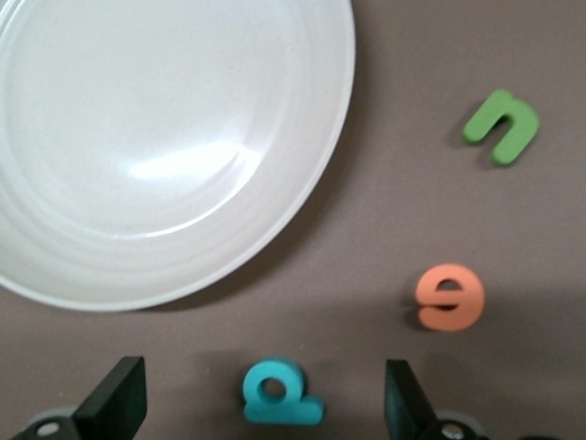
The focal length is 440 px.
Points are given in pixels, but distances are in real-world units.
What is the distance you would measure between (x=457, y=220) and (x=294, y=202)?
6.9cm

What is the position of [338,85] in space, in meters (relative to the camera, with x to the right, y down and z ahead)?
(0.018, -0.051, 0.167)

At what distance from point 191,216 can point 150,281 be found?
0.032 meters

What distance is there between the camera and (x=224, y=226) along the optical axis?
18.1 cm

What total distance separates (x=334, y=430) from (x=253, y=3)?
0.185 metres

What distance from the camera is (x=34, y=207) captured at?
19.8cm

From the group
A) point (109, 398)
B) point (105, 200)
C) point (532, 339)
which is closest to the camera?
point (109, 398)

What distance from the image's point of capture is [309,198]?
0.189m

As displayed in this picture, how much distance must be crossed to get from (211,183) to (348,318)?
0.267ft

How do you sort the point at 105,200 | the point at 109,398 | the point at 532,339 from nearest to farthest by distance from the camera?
the point at 109,398 → the point at 532,339 → the point at 105,200

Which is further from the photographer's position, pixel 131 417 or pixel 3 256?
pixel 3 256

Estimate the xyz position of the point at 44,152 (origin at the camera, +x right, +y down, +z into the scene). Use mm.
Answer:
(-115, -31, 203)

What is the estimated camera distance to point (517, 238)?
0.574ft

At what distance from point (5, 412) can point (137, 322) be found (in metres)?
0.076

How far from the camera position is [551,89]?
6.99 inches

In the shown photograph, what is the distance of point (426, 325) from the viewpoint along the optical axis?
0.177 m

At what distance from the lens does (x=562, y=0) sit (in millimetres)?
180

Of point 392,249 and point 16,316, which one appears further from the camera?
point 16,316

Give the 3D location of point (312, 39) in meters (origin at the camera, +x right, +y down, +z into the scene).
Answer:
(0.008, -0.074, 0.179)

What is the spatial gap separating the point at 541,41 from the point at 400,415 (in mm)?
159

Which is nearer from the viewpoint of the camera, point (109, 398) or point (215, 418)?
point (109, 398)

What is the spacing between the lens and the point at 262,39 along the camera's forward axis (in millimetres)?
191

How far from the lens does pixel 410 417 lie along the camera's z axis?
11.7 centimetres
